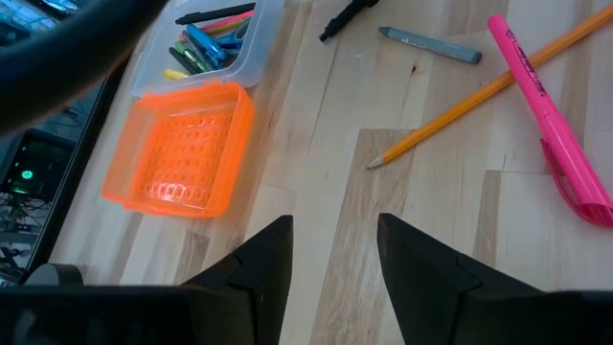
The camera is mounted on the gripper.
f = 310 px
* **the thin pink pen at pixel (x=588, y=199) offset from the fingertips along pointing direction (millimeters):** 38
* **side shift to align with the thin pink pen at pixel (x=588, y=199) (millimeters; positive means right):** 124
